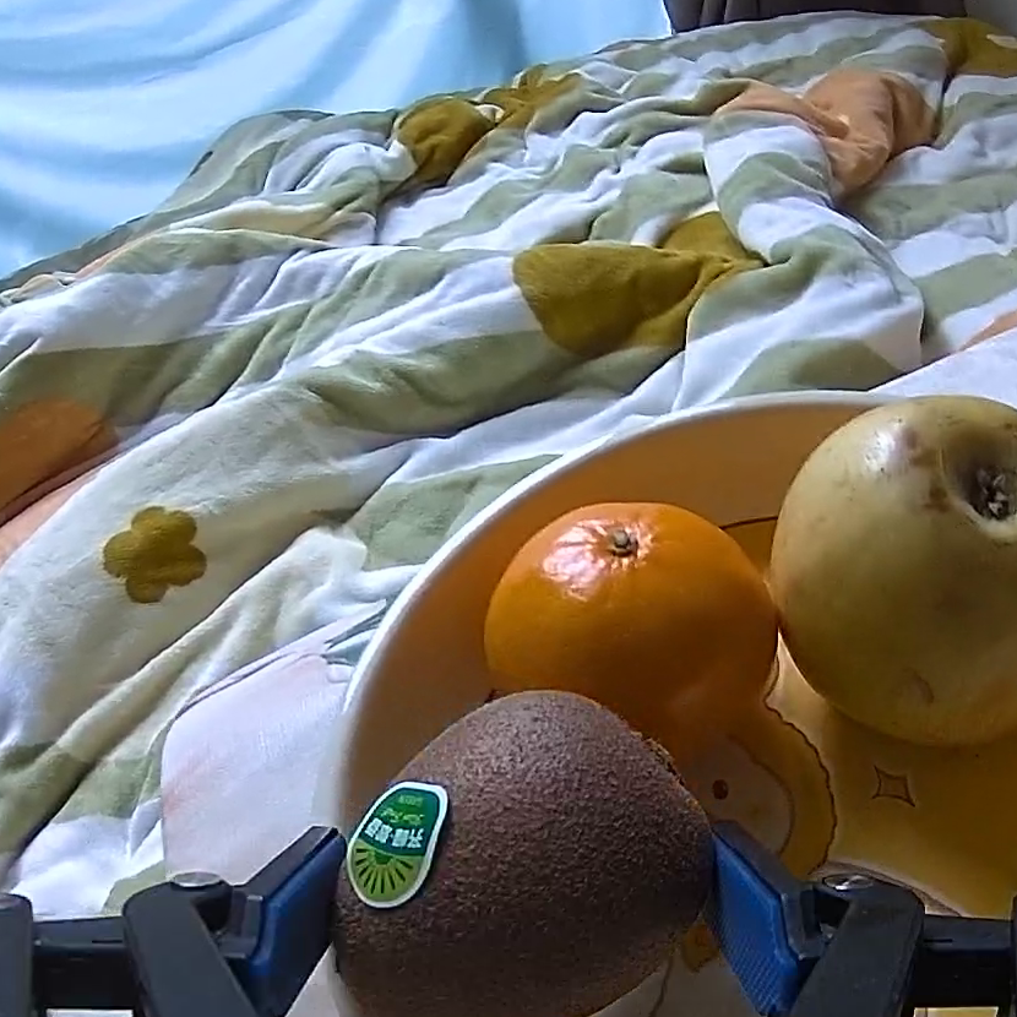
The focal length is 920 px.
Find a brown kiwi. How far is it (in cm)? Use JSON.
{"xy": [574, 865], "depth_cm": 11.9}
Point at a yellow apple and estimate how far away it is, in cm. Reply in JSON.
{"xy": [935, 567], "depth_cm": 14.4}
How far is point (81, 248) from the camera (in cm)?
100.6
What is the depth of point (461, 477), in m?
0.554
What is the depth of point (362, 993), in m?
0.124
